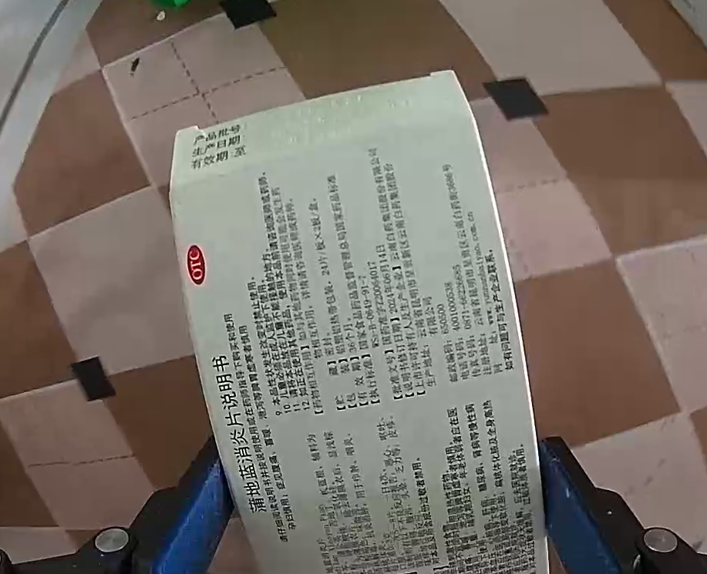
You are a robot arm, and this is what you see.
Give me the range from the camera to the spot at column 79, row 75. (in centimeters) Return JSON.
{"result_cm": 14.4}
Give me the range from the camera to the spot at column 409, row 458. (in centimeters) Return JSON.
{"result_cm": 10.0}
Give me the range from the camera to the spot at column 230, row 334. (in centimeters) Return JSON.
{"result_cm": 10.2}
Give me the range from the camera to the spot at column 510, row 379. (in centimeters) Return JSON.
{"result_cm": 10.1}
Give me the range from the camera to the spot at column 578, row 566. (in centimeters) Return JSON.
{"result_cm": 7.4}
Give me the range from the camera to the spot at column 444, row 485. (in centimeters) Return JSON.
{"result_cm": 10.0}
